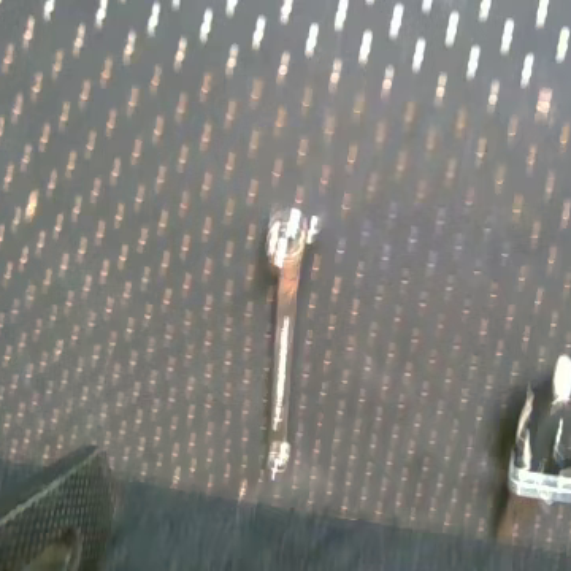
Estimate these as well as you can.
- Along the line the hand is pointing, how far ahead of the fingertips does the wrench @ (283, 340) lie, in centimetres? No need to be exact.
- 19 centimetres.
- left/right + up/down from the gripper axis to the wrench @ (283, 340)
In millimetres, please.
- Left: 53 millimetres / down: 95 millimetres.
